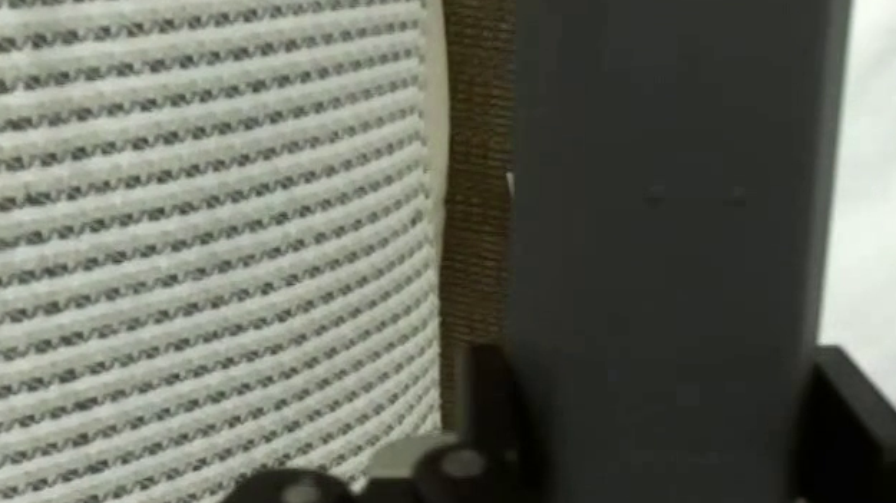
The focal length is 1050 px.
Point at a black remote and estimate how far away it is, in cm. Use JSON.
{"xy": [684, 144], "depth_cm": 13.8}
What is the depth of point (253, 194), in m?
0.225
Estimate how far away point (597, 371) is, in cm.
15.0
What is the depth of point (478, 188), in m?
0.420
